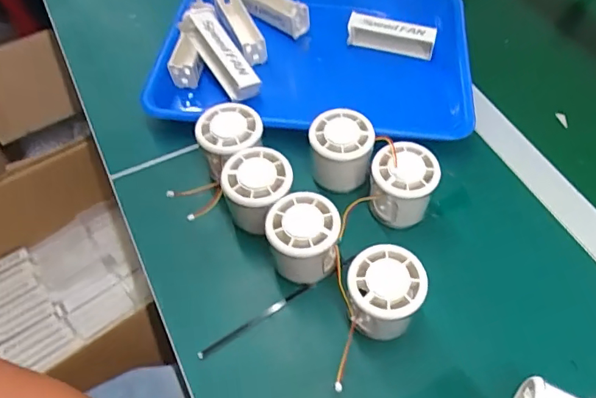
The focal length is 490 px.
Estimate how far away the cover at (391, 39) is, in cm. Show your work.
Edge pixels: (347, 27), (434, 45)
True size ≈ 10.4 cm
Apparent size = √((434 − 347)² + (45 − 27)²) = 89 px
Distance = focal length × true size / apparent size = 490 × 10.4 / 89 = 57.3 cm
